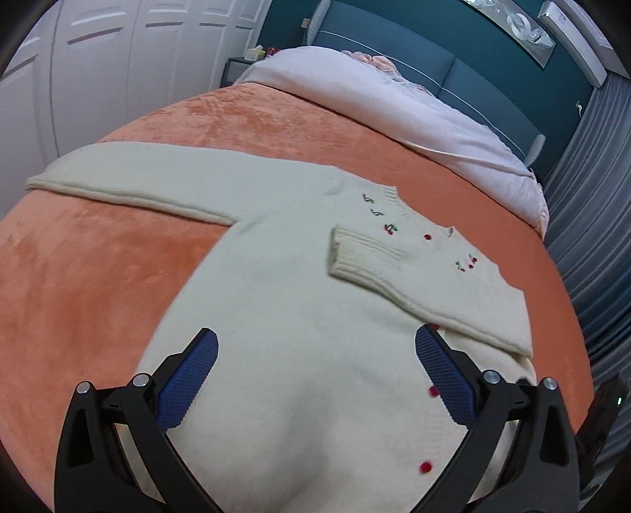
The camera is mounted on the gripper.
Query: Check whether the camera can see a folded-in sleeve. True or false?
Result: true
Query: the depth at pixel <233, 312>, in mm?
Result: around 176 millimeters
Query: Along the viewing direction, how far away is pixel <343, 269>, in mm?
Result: around 244 millimeters
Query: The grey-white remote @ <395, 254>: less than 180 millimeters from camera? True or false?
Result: I don't see any grey-white remote in this image.
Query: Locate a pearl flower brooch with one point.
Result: The camera can't see the pearl flower brooch from here.
